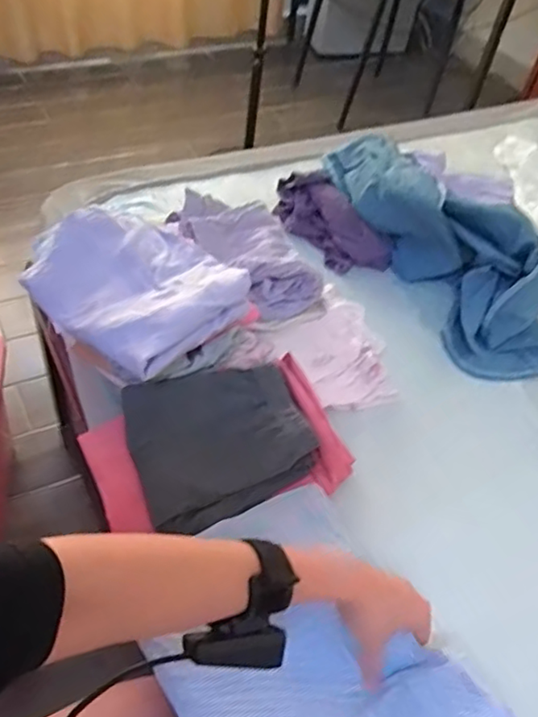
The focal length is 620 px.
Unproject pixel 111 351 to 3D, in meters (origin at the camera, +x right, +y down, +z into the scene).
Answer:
(-0.157, -0.005, 0.612)

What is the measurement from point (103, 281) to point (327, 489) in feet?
1.057

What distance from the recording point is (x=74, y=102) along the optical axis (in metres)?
2.293

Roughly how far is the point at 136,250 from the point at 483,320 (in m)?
0.424

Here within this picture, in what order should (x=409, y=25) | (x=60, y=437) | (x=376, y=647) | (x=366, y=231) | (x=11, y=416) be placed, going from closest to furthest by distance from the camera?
(x=376, y=647) < (x=366, y=231) < (x=60, y=437) < (x=11, y=416) < (x=409, y=25)

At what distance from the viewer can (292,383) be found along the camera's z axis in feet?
2.145

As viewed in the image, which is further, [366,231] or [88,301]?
[366,231]

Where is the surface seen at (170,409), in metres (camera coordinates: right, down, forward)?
(-0.102, 0.054, 0.628)

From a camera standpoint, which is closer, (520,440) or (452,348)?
(520,440)

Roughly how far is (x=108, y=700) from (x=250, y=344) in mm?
400

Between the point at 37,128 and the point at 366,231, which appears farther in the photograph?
the point at 37,128

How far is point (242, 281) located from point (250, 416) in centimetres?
14.3

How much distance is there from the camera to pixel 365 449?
2.265ft

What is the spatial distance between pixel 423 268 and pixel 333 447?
355mm

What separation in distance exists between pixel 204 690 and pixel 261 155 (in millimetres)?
844

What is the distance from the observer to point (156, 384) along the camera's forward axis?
65.0 cm

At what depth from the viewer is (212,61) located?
252.5 cm

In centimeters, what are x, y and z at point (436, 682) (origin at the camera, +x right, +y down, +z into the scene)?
(13.3, 25.8, 47.6)

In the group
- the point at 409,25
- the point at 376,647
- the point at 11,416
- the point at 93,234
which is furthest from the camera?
the point at 409,25

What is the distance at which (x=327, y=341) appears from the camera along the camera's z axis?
753 millimetres

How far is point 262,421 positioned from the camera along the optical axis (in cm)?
62.8

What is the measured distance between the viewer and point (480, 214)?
2.542 feet

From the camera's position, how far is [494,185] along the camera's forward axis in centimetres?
110.8
